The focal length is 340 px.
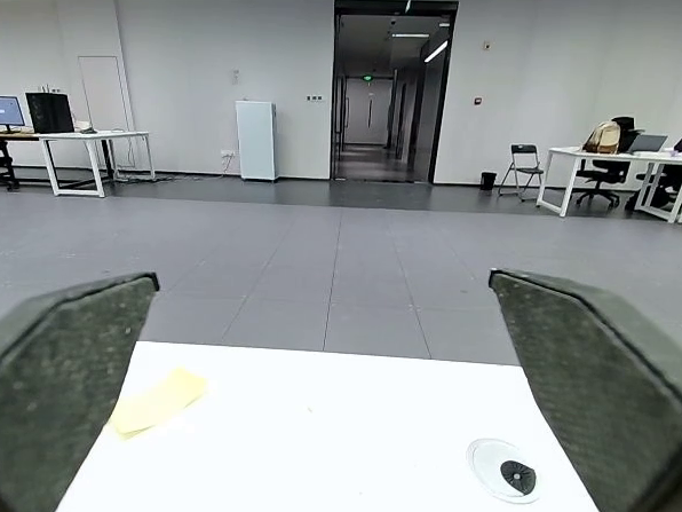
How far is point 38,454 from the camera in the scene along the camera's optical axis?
6.6 cm

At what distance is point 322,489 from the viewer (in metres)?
0.28

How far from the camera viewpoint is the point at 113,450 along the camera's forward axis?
300mm

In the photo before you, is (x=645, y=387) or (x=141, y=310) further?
(x=141, y=310)

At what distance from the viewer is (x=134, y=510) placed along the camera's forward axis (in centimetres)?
25.4

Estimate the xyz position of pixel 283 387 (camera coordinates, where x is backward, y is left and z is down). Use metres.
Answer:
(-0.377, 0.064, 0.146)

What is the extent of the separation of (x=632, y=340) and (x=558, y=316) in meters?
0.01

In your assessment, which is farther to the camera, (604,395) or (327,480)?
(327,480)

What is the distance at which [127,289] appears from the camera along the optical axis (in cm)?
9.1

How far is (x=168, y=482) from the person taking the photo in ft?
0.91

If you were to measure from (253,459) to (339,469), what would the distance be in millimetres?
76

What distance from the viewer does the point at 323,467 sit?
292 millimetres

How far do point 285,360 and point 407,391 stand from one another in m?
0.15

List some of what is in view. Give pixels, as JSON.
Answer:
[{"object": "yellow sticky note", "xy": [157, 398]}]

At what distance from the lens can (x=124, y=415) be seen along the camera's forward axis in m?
0.33

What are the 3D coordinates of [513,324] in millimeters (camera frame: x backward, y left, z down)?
(-92, -47, 19)

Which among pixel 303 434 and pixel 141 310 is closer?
pixel 141 310
